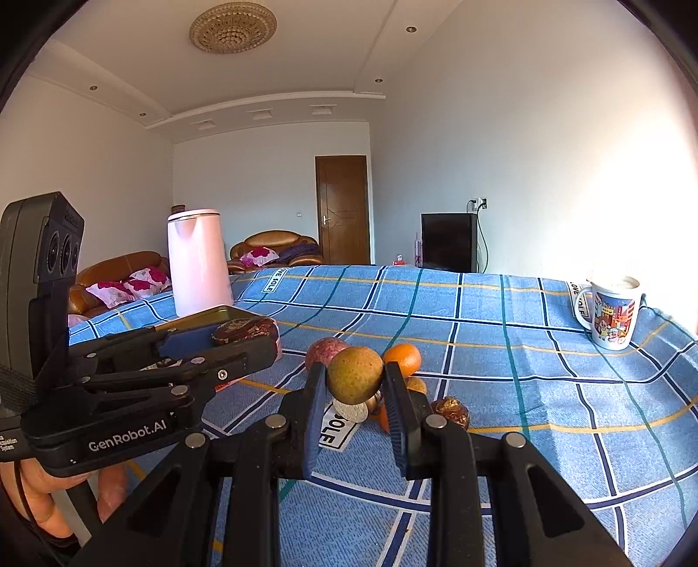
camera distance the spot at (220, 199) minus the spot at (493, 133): 261 cm
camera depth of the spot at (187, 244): 45 cm
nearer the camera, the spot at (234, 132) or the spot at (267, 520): the spot at (267, 520)
